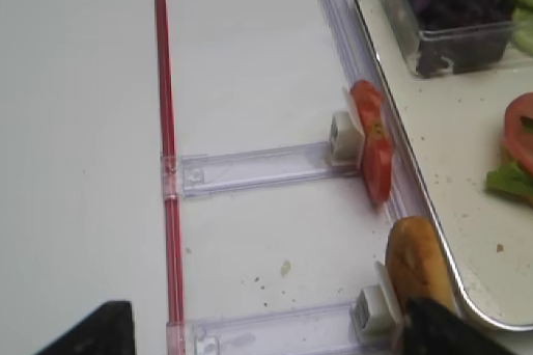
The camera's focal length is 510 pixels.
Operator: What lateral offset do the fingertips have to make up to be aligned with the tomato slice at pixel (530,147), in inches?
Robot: Close to 7.5 inches to the right.
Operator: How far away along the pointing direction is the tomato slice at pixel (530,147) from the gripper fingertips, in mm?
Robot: 255 millimetres in the pointing direction.
